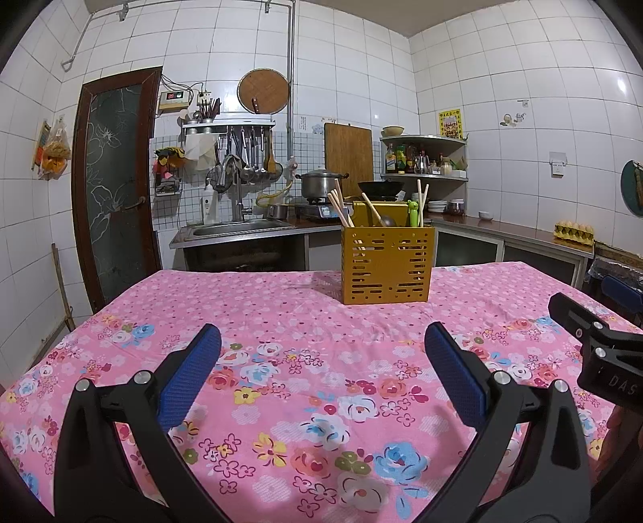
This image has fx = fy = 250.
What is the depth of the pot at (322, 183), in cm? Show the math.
Real size ≈ 29.3 cm
Opposite edges: (301, 190), (348, 174)
Size in the image = √((348 - 301)² + (190 - 174)²) = 50 px
Depth = focal length × real size / size in the image = 250 × 29.3 / 50 = 146.5 cm
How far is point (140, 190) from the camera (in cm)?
123.1
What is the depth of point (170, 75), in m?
1.087
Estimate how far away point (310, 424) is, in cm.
17.8
